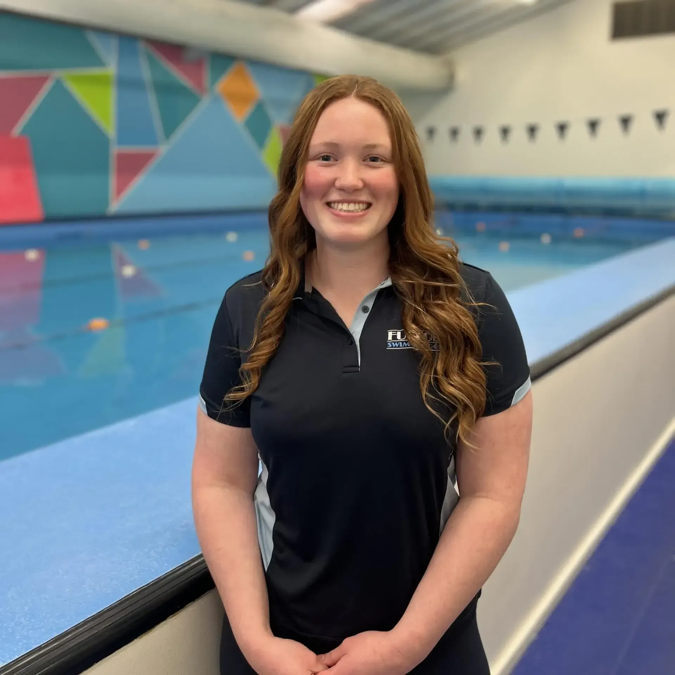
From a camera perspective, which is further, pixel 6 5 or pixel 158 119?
pixel 158 119

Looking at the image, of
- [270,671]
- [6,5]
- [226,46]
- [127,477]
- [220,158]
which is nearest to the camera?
[270,671]

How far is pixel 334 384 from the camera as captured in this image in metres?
0.70

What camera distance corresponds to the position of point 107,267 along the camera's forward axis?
4.87m

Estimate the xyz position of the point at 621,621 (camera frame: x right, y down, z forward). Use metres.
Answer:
(0.65, 0.65, 1.48)

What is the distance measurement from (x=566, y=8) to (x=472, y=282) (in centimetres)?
888

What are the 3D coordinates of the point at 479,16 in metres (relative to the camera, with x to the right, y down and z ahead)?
(1.77, -4.02, 8.12)

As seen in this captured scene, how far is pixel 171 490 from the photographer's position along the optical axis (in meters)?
0.96

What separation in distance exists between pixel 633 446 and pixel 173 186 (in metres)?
6.37

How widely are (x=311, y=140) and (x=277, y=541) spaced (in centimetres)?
47

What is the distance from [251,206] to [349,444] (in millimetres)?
7933

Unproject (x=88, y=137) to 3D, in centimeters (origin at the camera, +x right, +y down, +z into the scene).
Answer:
(-252, -202, 653)

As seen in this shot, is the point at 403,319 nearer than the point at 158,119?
Yes

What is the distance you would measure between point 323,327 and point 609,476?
1474 millimetres

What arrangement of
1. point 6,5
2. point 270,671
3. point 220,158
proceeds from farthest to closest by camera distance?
point 220,158
point 6,5
point 270,671

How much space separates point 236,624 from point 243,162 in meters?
7.87

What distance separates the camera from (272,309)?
74cm

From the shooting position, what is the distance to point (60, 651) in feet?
2.05

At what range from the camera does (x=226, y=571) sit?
0.74 m

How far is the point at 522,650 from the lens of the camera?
1429 millimetres

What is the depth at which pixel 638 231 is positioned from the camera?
7066mm

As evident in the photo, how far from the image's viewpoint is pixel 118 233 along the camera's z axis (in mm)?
6621

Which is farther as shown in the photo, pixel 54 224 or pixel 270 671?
pixel 54 224
